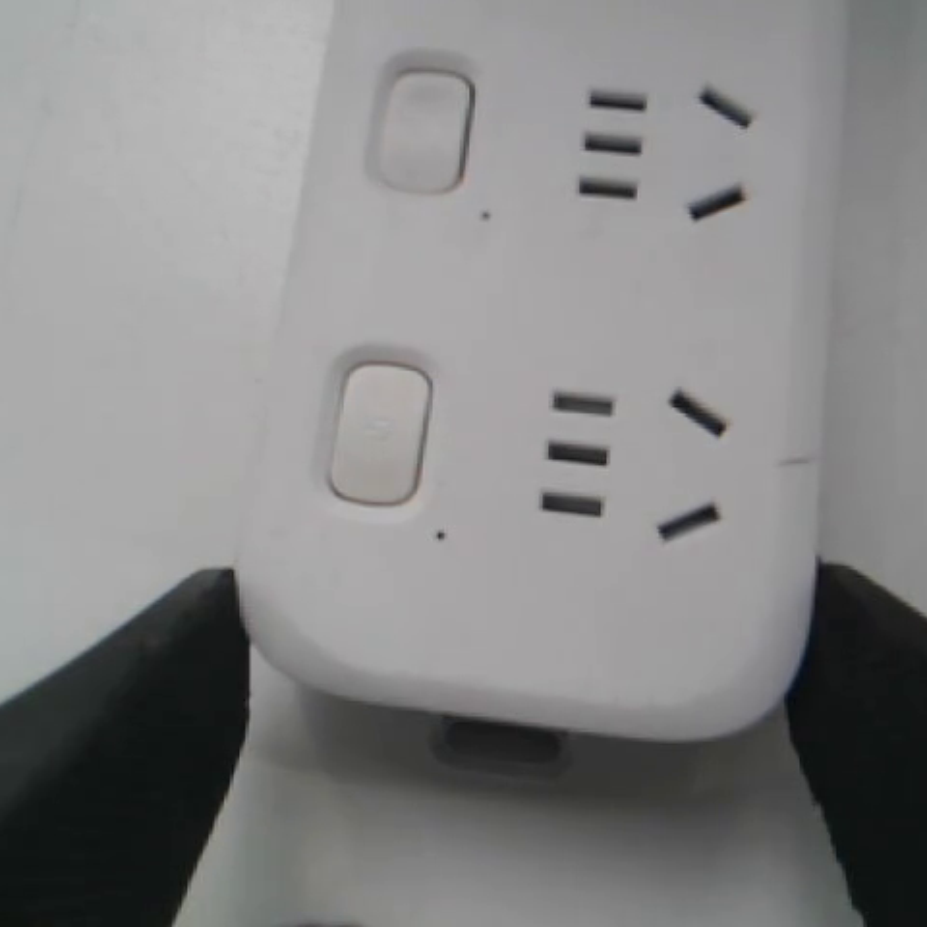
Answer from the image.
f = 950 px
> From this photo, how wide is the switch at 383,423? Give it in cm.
Approximately 1.0 cm.
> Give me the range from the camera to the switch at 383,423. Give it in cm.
Approximately 11.2 cm.
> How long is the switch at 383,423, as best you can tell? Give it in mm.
Approximately 16 mm.
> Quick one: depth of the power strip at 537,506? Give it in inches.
Approximately 4.3 in.
